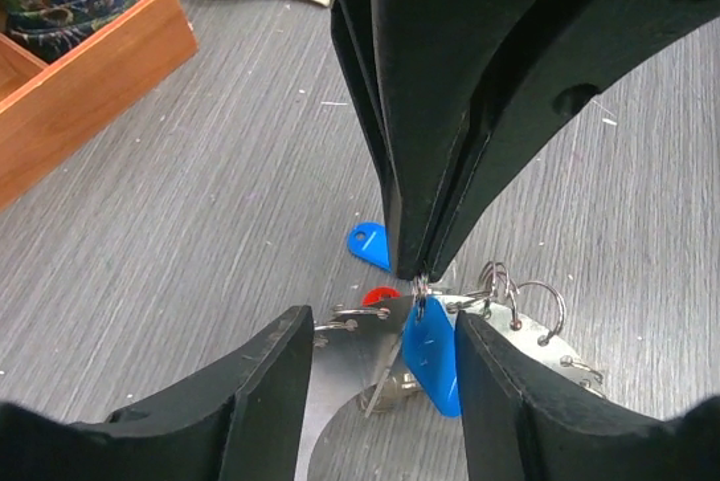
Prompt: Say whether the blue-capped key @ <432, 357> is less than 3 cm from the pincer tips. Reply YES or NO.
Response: YES.

